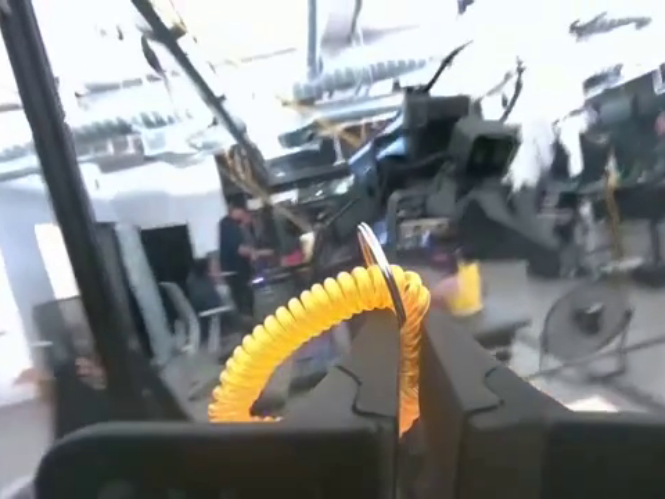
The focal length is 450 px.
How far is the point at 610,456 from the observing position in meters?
0.034

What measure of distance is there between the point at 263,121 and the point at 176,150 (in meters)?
1.013

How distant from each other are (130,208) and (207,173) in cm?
91.7

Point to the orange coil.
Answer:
(315,333)

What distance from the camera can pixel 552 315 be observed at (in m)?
2.796

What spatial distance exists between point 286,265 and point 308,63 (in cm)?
215.0

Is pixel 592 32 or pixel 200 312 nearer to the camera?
pixel 200 312

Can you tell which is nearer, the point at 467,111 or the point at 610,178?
the point at 467,111

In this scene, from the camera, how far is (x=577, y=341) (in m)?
2.739

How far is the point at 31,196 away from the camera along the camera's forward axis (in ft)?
15.791

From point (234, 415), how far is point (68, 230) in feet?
1.929

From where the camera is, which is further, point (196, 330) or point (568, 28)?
point (568, 28)

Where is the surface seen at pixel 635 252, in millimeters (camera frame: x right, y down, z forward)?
(3261, 37, 4609)

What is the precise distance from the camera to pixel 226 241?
444.2cm

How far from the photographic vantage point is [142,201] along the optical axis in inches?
196.81

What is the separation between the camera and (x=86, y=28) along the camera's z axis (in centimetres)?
382.7

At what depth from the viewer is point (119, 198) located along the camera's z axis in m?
5.005

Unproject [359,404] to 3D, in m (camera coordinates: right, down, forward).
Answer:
(0.004, 0.021, 0.061)
